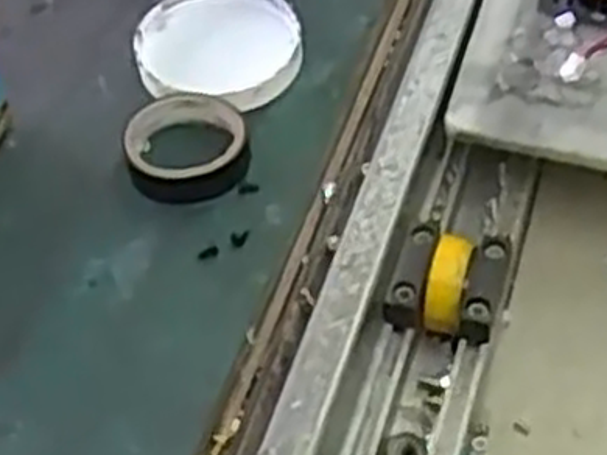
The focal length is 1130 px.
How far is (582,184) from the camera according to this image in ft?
2.048

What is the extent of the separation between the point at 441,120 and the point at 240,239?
129 millimetres

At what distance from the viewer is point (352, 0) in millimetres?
634

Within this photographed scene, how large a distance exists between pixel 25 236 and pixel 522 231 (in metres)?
0.254

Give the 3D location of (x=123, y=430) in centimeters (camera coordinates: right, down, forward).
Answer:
(-7.4, 8.4, 47.8)

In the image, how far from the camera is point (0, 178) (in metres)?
0.571

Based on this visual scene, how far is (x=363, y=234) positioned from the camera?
528 mm

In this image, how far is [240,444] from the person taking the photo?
47.3cm

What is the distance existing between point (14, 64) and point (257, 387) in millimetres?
251

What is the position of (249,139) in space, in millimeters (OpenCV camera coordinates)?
(-26, -44, 563)

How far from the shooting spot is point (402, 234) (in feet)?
1.870

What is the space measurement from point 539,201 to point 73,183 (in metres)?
0.248

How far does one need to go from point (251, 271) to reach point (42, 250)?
0.327ft

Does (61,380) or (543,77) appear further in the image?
(543,77)

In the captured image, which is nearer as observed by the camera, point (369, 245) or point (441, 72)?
point (369, 245)

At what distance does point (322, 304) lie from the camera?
1.663ft

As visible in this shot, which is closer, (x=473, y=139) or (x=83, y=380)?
(x=83, y=380)

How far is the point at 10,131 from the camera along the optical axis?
58.4 centimetres

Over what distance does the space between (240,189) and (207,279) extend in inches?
2.18

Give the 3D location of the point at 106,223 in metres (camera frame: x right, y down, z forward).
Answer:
(-0.093, -0.002, 0.545)

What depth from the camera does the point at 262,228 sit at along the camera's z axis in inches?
21.26
